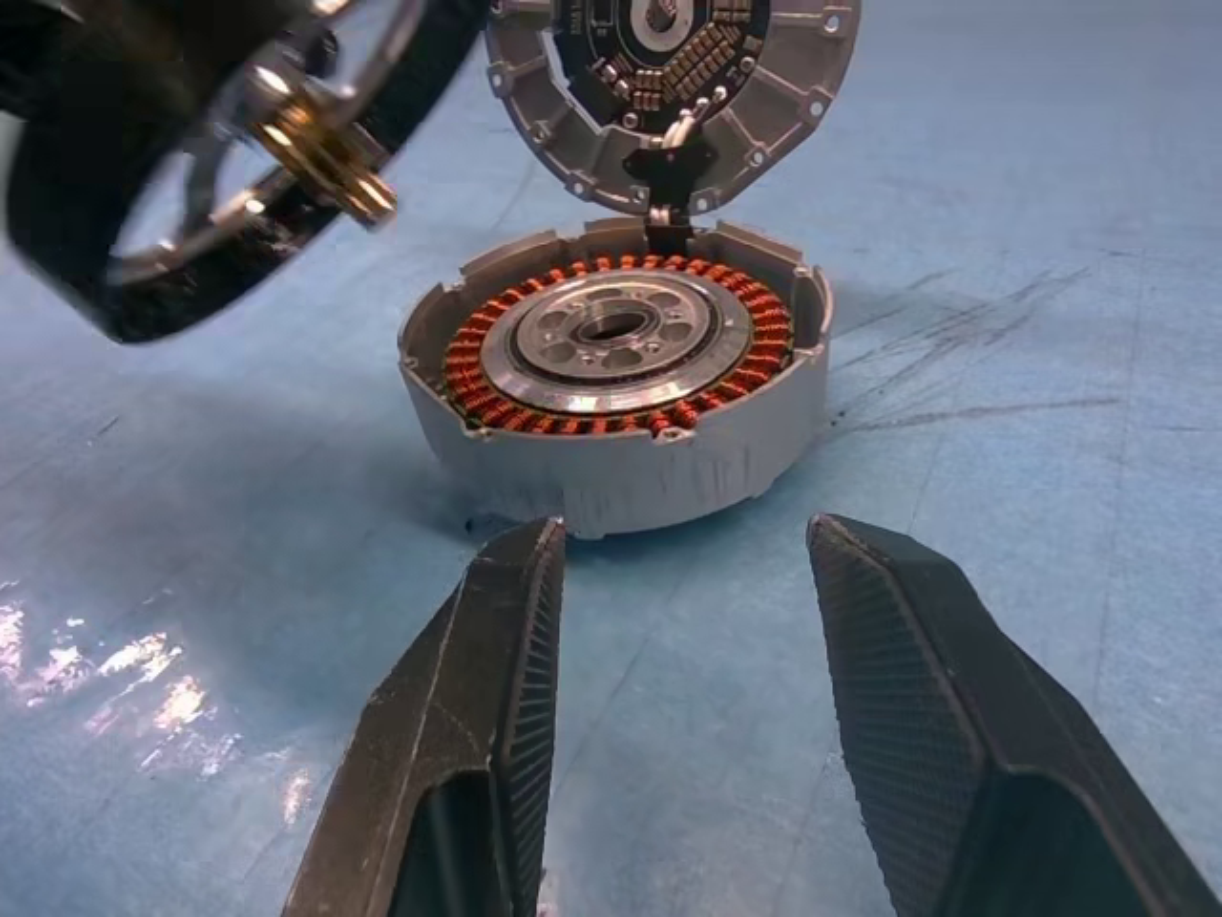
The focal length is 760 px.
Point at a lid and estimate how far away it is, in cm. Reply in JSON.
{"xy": [596, 77], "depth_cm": 19.0}
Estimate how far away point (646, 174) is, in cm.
19.1
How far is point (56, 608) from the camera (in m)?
0.164
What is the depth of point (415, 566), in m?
0.160
